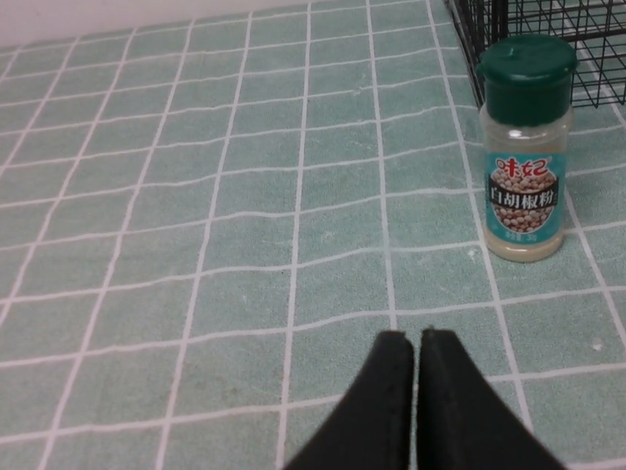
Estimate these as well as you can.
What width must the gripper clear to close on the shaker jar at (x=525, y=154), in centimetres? 3
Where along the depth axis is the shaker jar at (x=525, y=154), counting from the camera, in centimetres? 27
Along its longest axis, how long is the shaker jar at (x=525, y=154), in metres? 0.10
